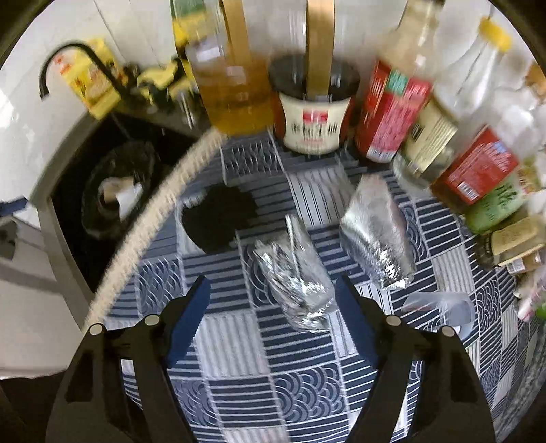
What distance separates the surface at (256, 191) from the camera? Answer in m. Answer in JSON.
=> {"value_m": 0.250}
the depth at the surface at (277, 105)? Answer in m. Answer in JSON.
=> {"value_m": 0.204}
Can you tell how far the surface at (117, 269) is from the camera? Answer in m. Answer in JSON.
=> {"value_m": 0.232}
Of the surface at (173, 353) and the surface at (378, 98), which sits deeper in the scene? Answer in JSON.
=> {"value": "surface at (378, 98)"}
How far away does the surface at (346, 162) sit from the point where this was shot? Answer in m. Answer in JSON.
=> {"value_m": 0.254}
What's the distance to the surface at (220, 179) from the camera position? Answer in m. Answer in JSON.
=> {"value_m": 0.261}
